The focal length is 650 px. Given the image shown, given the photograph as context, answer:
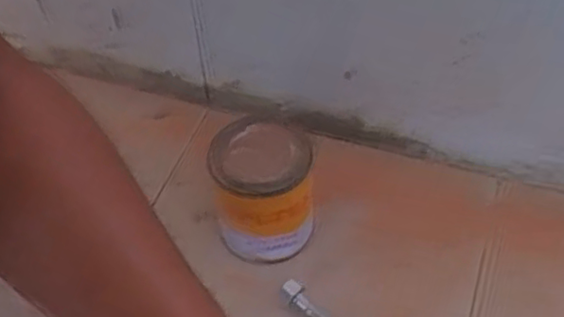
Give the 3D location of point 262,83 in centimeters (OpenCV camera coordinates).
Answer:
(-2.0, -7.4, 65.3)

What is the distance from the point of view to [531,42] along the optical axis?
0.503 metres

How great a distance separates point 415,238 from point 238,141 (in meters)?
0.181

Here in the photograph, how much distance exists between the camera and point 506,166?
59.9 centimetres

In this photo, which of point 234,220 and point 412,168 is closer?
point 234,220

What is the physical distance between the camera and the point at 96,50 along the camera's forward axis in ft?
2.302

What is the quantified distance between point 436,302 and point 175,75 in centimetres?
35.5

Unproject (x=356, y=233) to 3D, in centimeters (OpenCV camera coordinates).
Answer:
(6.6, 6.7, 58.6)

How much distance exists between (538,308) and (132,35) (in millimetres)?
458

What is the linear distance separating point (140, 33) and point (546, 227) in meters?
0.427

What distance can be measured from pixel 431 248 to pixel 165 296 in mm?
312

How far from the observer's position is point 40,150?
32.6 centimetres

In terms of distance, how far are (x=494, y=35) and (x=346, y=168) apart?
0.637 feet

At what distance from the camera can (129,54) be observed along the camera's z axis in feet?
2.265

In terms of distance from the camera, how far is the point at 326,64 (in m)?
0.601

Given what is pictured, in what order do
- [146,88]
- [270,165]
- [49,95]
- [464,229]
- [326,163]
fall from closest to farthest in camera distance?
[49,95] → [270,165] → [464,229] → [326,163] → [146,88]

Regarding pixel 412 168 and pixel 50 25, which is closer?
pixel 412 168

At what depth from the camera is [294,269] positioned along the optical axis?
1.848ft

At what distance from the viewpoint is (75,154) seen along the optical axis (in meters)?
0.333

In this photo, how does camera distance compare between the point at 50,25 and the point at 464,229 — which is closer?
the point at 464,229

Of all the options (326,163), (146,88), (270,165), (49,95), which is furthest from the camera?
(146,88)

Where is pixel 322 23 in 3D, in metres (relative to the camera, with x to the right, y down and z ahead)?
(0.035, -0.117, 0.576)

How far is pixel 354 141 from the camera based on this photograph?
64.5 centimetres
